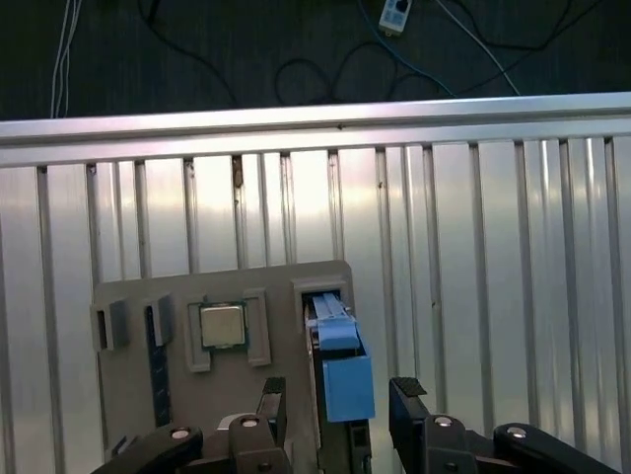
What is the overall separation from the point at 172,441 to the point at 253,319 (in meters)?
0.20

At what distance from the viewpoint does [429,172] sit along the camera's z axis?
332 millimetres

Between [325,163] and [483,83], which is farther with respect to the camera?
[483,83]

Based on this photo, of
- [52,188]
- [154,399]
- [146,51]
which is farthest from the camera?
[146,51]

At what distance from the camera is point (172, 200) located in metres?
0.32

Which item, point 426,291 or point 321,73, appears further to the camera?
point 321,73

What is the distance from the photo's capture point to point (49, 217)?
32.0 centimetres

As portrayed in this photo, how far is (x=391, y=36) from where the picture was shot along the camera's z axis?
1177mm

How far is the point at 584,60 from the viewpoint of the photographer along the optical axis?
1204mm

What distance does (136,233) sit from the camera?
1.049 feet

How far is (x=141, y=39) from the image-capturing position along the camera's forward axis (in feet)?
3.79

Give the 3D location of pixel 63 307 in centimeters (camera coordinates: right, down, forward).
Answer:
(-20.5, 5.3, 31.7)

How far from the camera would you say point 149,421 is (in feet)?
1.02

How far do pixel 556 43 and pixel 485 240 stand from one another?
48.34 inches

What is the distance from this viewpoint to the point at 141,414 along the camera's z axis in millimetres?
312

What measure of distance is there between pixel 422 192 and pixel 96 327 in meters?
0.28

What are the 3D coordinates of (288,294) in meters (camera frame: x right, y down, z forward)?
(-0.021, 0.042, 0.315)

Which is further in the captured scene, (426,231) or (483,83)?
(483,83)

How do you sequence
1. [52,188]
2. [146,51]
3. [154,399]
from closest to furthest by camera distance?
[154,399], [52,188], [146,51]

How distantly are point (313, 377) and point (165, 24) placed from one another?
129.2 cm

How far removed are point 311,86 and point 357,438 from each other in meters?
1.14

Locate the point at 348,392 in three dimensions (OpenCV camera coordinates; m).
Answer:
(0.015, 0.063, 0.164)

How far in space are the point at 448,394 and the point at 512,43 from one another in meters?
1.25
